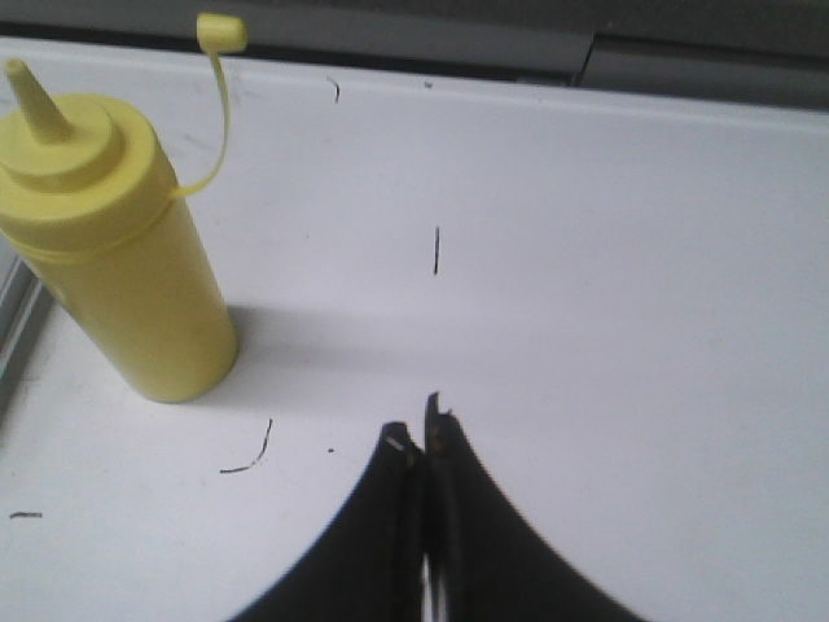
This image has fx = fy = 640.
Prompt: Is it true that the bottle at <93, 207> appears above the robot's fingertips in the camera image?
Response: Yes.

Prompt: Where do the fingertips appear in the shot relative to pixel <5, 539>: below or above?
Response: In the shot, the fingertips are above pixel <5, 539>.

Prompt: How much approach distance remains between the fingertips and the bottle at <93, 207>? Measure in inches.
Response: Approx. 4 inches.

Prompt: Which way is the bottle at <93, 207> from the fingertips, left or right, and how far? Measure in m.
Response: Close to 0.11 meters left.

